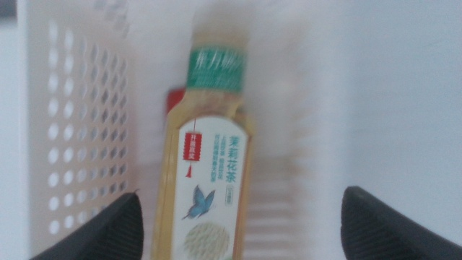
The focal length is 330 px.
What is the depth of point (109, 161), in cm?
26.1
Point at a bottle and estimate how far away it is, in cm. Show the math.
Position in the image: (199, 226)
Endpoints: (166, 133), (252, 142)
Apparent size = √((252 − 166)² + (142 − 133)²) = 86 px
Real size ≈ 6.1 cm
Distance from the camera = focal length × real size ÷ apparent size = 330 × 6.1 ÷ 86 = 23.4 cm
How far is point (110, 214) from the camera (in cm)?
9.8
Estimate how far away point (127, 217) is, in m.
0.103
